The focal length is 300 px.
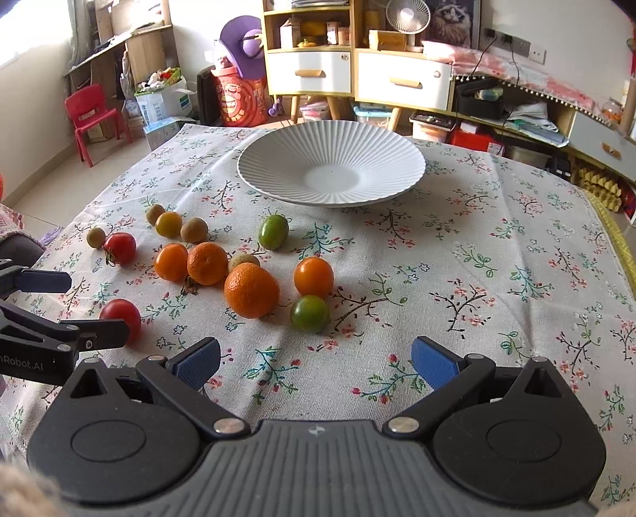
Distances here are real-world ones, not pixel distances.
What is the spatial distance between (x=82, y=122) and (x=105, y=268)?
188.2 centimetres

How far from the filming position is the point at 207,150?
1.415 feet

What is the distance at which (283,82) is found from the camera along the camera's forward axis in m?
1.067

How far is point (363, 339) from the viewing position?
0.647 feet

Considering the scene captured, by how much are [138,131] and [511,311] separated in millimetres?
1975

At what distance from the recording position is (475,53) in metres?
0.762

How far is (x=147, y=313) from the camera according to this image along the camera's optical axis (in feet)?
0.741

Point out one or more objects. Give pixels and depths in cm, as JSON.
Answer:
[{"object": "empty white ribbed plate", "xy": [278, 159], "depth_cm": 33.8}]

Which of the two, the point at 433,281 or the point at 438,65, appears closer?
the point at 433,281

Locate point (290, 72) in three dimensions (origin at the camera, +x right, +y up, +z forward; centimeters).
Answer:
(-10.1, 81.6, 101.9)

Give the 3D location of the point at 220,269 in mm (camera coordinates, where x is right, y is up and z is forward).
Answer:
(-77, 1, 234)

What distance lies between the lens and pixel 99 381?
0.064 metres

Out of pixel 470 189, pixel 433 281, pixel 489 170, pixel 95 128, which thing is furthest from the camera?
pixel 95 128

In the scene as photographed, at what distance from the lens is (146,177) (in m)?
0.398

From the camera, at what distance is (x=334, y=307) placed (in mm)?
219

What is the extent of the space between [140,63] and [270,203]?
1714 millimetres

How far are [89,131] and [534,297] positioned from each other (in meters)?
2.624

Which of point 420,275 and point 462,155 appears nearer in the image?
point 420,275
